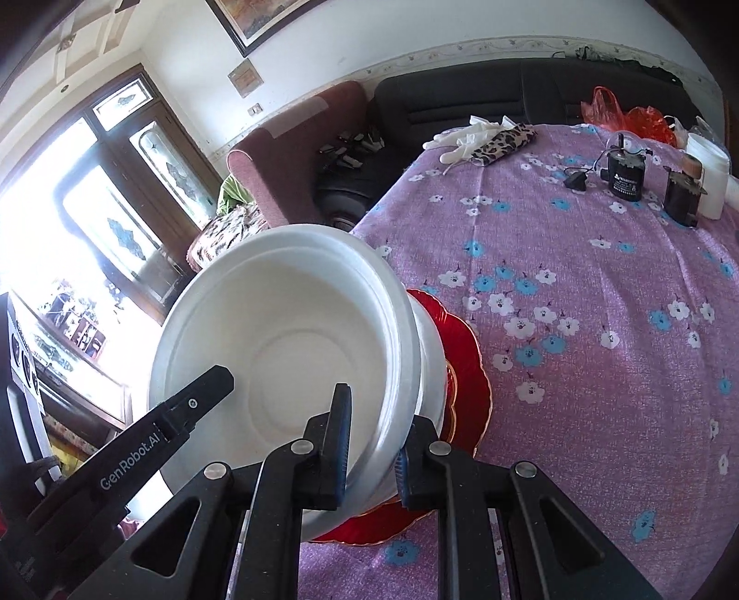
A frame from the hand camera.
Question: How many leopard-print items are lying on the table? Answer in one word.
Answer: One

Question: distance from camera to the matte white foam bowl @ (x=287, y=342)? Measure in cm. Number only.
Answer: 16.9

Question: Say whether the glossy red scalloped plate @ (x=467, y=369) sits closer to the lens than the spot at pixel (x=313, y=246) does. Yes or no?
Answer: No

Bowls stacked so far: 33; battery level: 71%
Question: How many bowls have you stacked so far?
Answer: 33 bowls

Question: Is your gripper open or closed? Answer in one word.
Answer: Open

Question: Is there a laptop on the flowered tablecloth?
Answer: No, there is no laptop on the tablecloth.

